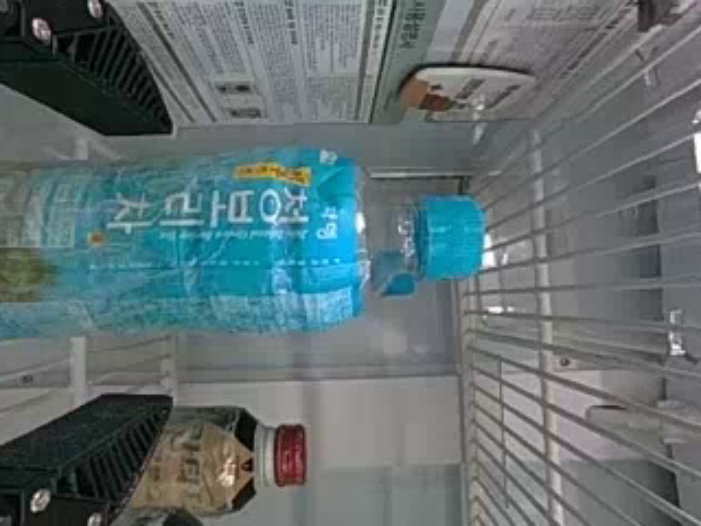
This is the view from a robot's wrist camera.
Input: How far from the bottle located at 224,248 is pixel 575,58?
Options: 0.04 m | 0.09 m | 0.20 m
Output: 0.20 m
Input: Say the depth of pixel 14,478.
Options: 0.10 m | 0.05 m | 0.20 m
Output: 0.10 m
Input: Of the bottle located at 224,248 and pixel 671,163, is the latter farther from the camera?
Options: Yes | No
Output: Yes
